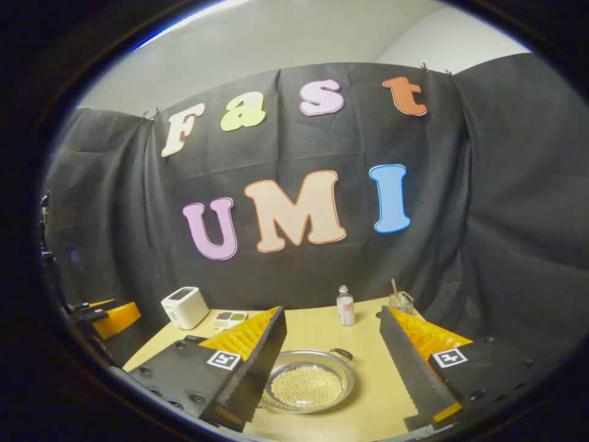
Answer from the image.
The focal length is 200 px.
Order the loop handle at pixel (342, 352) and the spot at pixel (370, 168) by distance to the camera: which is closest? loop handle at pixel (342, 352)
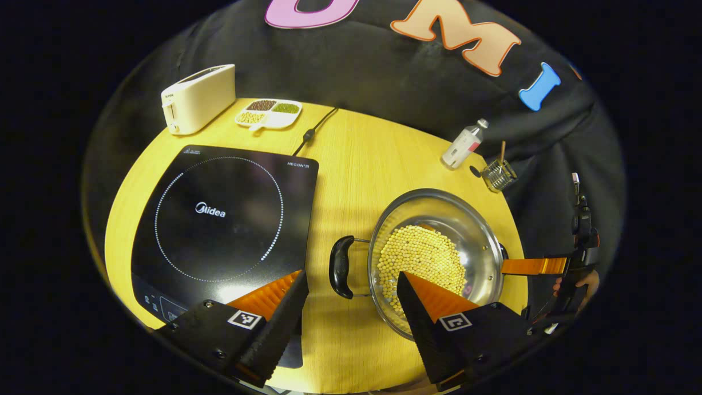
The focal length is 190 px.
Order the draped black cloth wall at pixel (377, 76) and the spot at pixel (316, 301) by distance to the camera: which is closest? spot at pixel (316, 301)
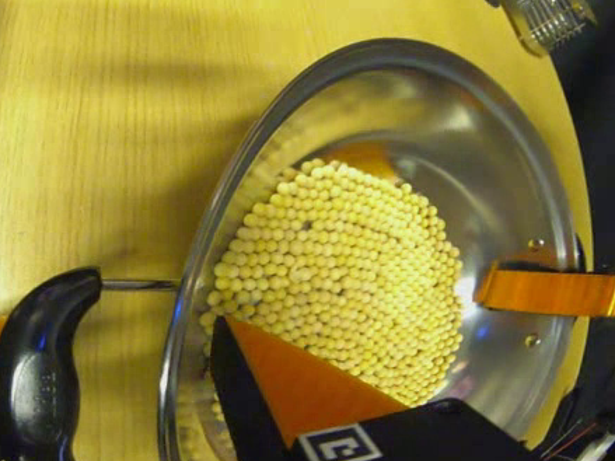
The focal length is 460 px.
Order the spot at pixel (23, 414) and the tabletop at pixel (97, 48) by distance to the camera: which is closest? spot at pixel (23, 414)
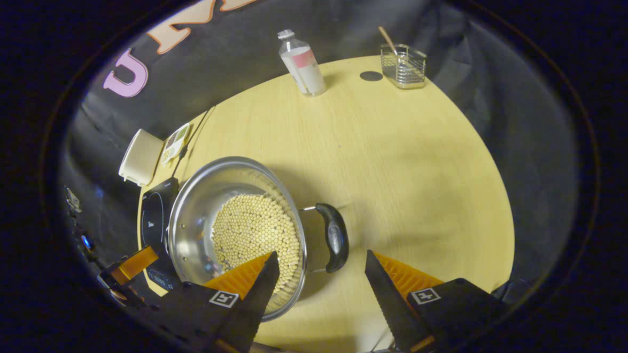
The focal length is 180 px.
Order the spot at pixel (401, 89) and the spot at pixel (410, 175) by distance to the camera: which is closest? spot at pixel (410, 175)
